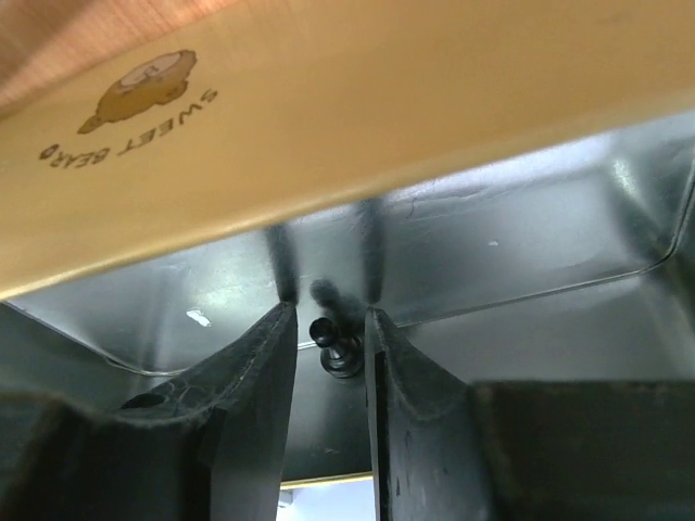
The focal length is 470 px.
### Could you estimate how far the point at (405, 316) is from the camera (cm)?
15.4

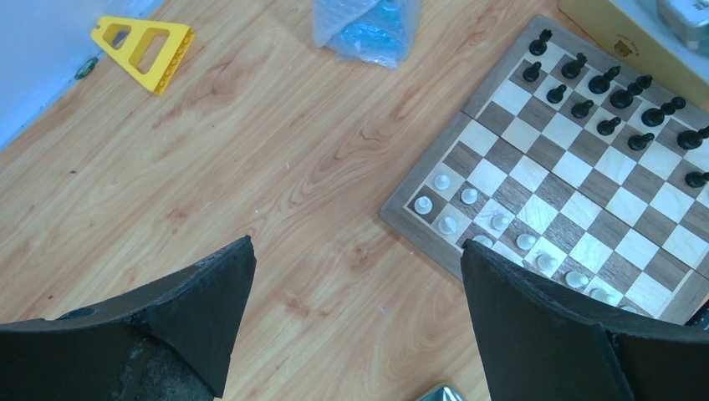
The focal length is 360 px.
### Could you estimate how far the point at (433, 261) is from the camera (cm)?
38.9

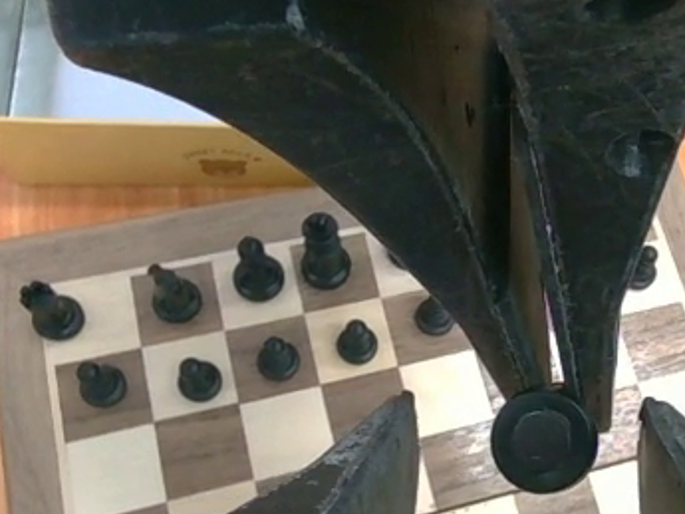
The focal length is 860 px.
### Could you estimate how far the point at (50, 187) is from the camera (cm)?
40.3

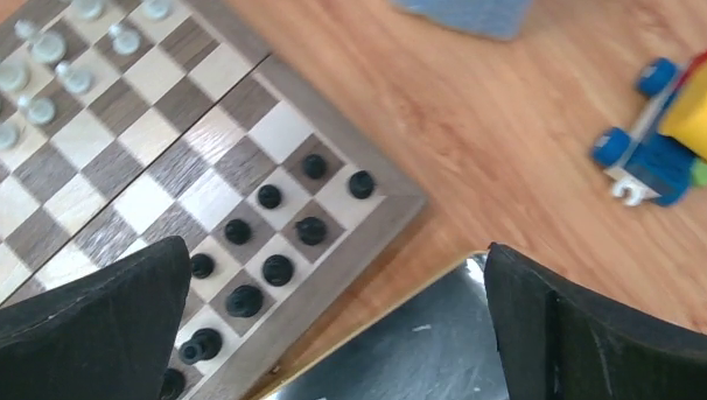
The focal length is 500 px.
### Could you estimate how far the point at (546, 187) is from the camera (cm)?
35.2

